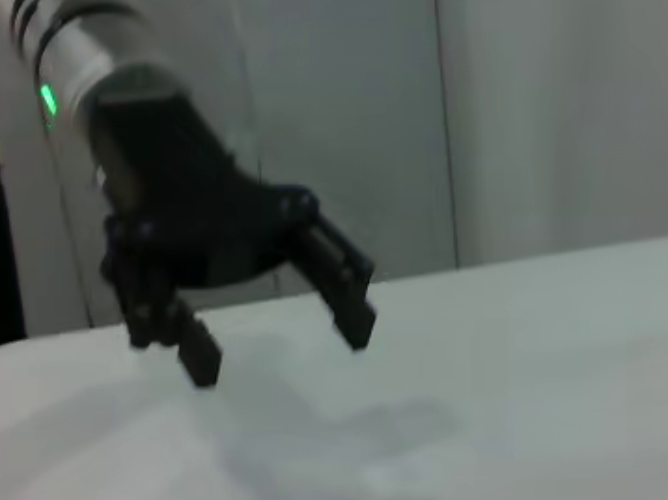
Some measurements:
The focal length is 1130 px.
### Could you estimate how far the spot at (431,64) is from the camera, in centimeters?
around 197.3 cm

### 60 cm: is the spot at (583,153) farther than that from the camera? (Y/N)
Y

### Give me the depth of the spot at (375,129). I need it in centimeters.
around 200.1 cm

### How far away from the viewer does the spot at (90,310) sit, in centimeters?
around 204.6 cm

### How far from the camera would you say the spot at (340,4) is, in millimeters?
around 1928 mm

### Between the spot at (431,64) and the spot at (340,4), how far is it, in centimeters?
around 18.7 cm

